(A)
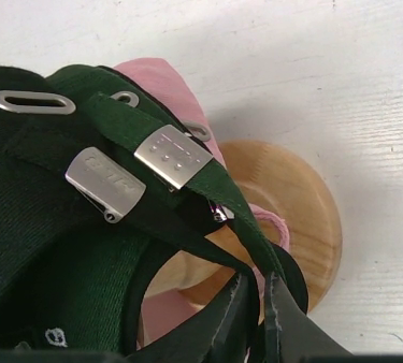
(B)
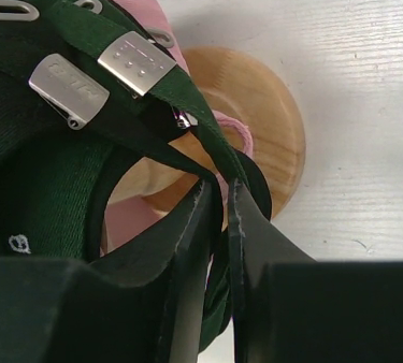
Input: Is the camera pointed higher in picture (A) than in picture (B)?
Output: yes
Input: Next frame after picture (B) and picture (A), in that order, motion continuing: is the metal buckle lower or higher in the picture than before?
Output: lower
